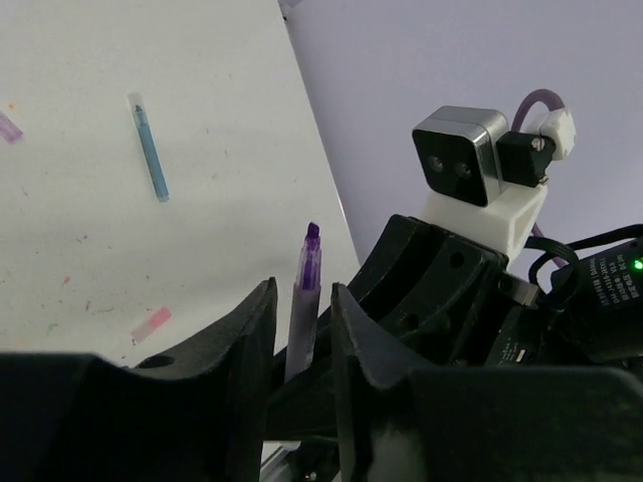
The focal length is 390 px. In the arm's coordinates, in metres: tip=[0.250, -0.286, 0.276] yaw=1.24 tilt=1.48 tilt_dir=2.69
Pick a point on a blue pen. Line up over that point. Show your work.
Blue pen: pixel (139, 114)
Going straight down, the gripper lands at: (304, 290)
Gap right in the image ≈ 0.011 m, after correcting for the viewing angle (in raw pixels, the point is left of the landing spot)
Gap up in the image ≈ 0.271 m
Image right, in the arm's axes = (cos(yaw), sin(yaw)) = (cos(1.24), sin(1.24)) = (0.325, 0.946)
Image up, in the arm's axes = (-sin(yaw), cos(yaw)) = (-0.946, 0.325)
Move = gap right × image right + gap up × image up = 0.011 × (0.325, 0.946) + 0.271 × (-0.946, 0.325) = (-0.253, 0.098) m
Goal = tip + move = (0.250, -0.286) + (-0.253, 0.098) = (-0.003, -0.188) m
Distance to move = √((-0.253)² + 0.098²) = 0.271 m
Lined up before moving (within 0.02 m)? 0.271 ≥ 0.02, so no
